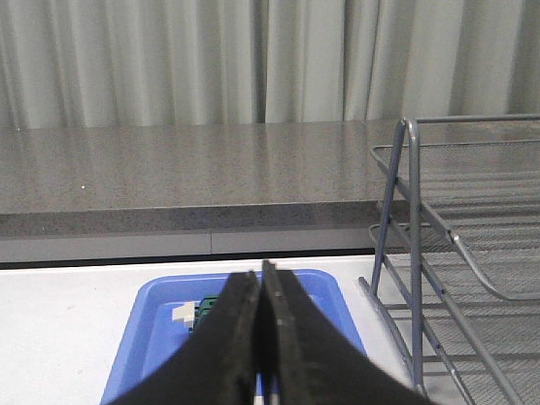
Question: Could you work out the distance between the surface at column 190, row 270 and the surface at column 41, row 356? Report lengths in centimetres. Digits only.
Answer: 24.0

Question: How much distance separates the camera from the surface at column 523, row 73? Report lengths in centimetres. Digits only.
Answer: 129.9

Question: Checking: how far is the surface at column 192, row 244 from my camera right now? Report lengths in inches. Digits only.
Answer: 29.7

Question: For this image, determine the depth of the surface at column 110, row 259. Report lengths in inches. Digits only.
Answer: 29.7

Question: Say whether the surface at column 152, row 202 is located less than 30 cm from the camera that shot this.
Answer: no

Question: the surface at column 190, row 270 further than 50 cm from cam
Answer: yes

